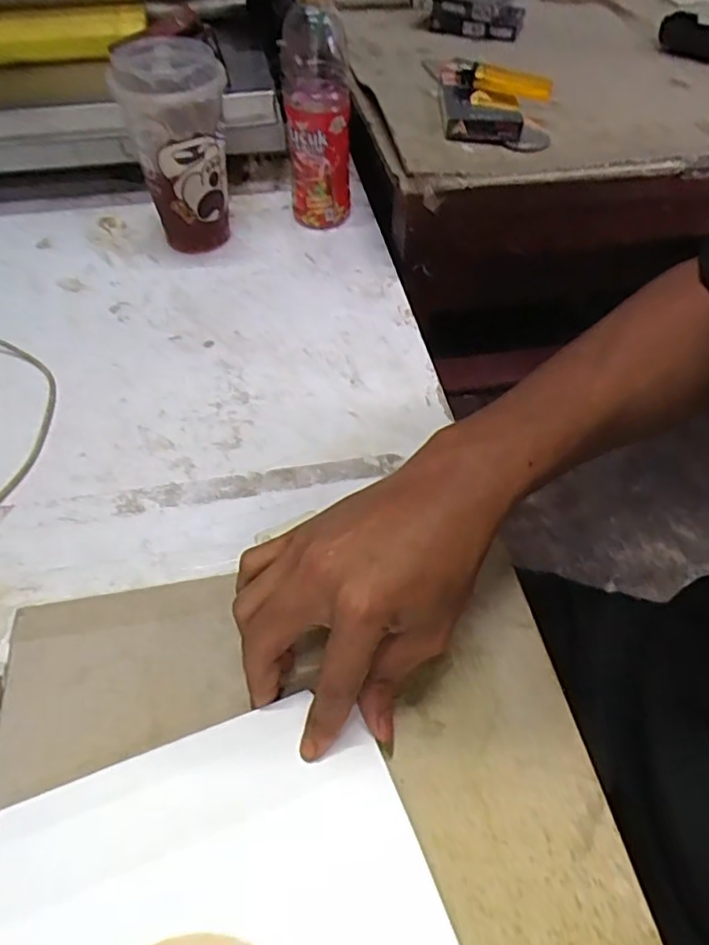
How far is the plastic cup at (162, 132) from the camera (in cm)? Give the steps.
Opposite edges: (173, 36), (179, 252)
Physical span ≈ 19.2 cm
Span in the image = √((179 − 173)² + (252 − 36)²) = 216 px
Focal length ≈ 630 px
Depth = focal length × physical span ÷ span in the image = 630 × 19.2 ÷ 216 = 56.0 cm
